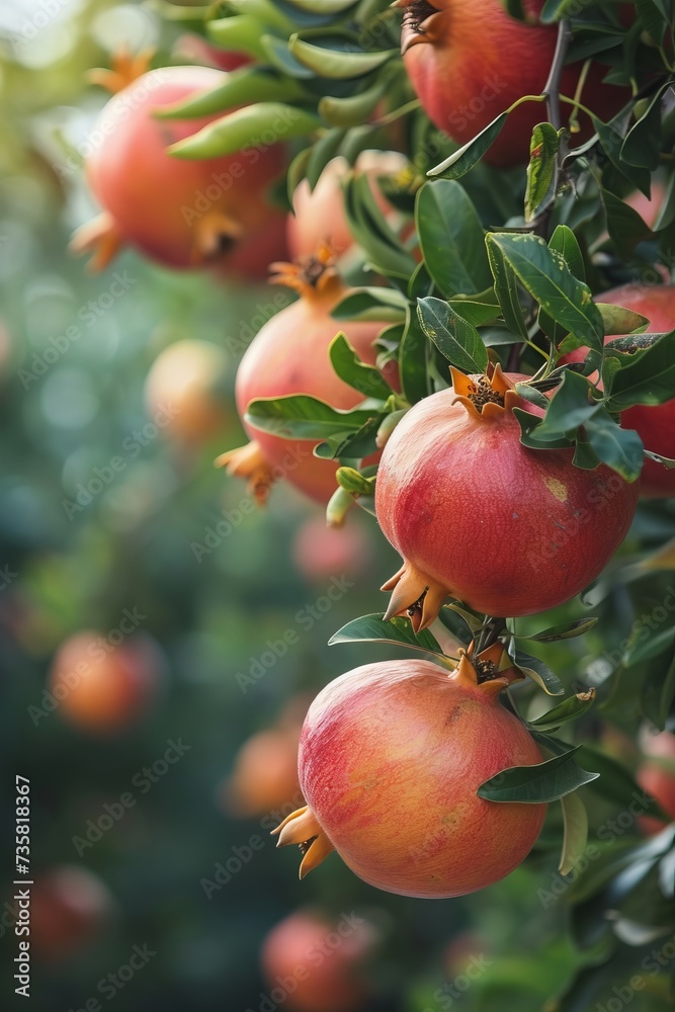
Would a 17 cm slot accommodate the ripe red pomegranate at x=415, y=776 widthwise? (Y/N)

Y

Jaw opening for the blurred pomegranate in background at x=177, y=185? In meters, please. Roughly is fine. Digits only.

0.10

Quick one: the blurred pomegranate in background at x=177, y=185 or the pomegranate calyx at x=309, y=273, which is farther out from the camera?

blurred pomegranate in background

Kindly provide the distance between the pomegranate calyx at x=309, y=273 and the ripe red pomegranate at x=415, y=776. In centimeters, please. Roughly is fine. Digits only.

21

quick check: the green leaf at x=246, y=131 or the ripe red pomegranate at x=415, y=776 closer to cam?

ripe red pomegranate

